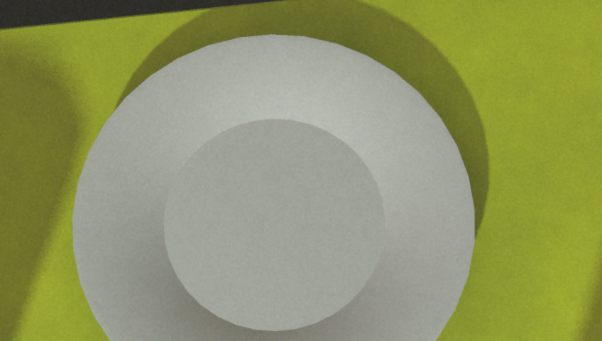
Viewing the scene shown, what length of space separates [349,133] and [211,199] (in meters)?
0.069

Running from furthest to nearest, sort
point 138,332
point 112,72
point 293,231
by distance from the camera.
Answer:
point 112,72 > point 293,231 > point 138,332

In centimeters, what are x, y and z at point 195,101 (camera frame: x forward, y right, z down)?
(42.3, -4.8, -3.1)

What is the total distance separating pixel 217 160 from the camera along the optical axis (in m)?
0.421

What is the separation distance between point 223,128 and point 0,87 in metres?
0.108

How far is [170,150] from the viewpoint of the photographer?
41.9 cm

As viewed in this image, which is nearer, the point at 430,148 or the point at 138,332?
the point at 138,332

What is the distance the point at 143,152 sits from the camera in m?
0.415

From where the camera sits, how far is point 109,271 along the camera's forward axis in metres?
0.394

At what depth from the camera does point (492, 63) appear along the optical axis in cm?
44.3

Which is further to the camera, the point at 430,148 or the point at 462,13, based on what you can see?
the point at 462,13

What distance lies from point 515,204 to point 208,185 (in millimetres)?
138

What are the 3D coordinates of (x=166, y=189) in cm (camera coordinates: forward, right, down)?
(41.5, -6.0, 0.8)

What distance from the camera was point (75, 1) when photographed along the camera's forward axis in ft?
2.828

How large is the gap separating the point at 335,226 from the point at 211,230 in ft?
0.178

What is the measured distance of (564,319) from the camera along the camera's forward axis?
1.315ft

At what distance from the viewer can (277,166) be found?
0.420m

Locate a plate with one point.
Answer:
[273,202]
